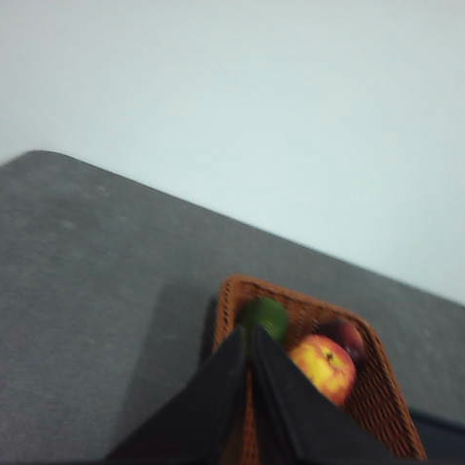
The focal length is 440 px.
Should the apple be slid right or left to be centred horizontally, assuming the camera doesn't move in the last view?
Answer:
left
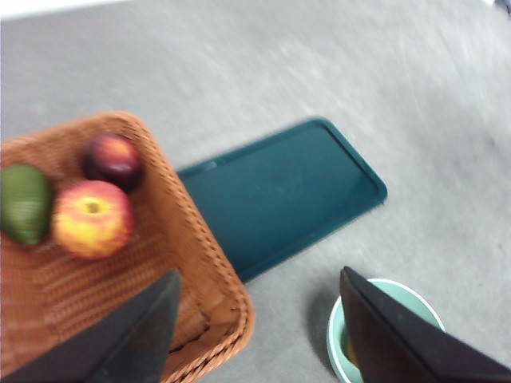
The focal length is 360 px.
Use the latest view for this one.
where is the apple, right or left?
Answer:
left
